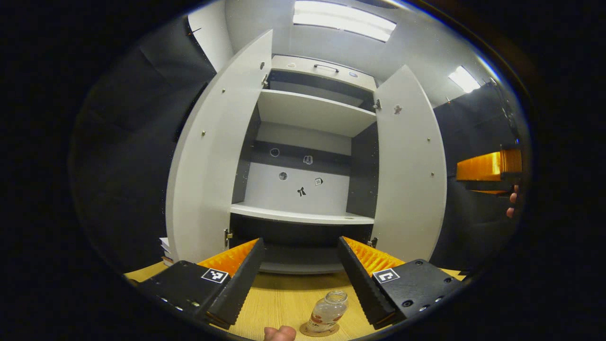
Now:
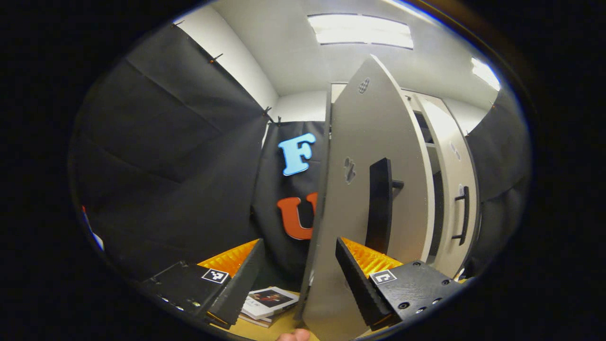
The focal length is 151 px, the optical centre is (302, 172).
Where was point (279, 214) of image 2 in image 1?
hidden
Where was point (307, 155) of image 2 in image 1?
hidden
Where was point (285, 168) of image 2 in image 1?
hidden
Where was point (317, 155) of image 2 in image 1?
hidden
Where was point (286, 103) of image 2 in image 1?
hidden
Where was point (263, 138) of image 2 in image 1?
hidden
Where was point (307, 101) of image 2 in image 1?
hidden
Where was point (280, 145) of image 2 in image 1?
hidden
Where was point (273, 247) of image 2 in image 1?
hidden
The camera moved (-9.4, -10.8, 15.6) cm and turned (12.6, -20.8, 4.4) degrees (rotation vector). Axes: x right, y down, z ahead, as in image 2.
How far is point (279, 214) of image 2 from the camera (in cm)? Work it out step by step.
In image 1: hidden, so can't triangulate
Estimated depth ~ 97.6 cm
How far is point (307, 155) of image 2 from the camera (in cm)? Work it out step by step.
In image 1: hidden, so can't triangulate
Estimated depth ~ 108.2 cm
